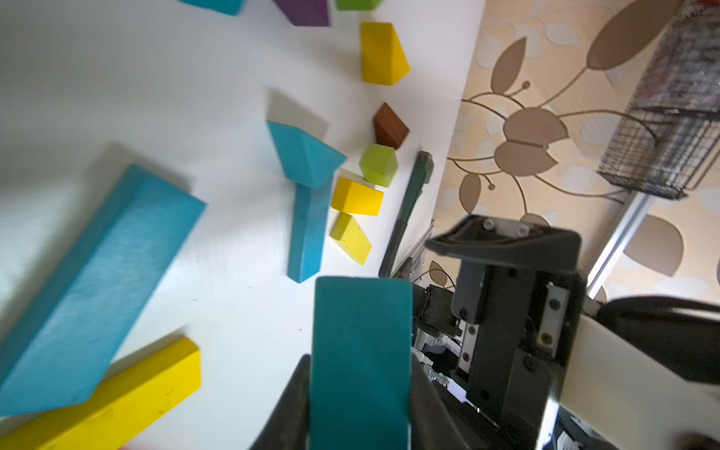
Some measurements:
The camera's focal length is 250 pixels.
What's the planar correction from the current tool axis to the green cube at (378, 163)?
Right 20 millimetres and up 23 millimetres

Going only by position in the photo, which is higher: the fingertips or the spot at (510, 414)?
The fingertips

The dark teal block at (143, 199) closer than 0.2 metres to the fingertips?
Yep

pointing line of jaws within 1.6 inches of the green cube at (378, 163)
Yep

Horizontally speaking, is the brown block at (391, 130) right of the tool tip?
Yep

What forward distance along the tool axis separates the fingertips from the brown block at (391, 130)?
Around 225 millimetres

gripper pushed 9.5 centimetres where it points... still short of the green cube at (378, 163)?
Yep

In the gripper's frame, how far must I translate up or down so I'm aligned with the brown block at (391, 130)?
Up 50 millimetres

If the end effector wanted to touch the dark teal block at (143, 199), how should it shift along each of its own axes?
Left 86 millimetres, up 51 millimetres and forward 31 millimetres

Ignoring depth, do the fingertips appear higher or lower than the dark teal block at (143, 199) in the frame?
Lower

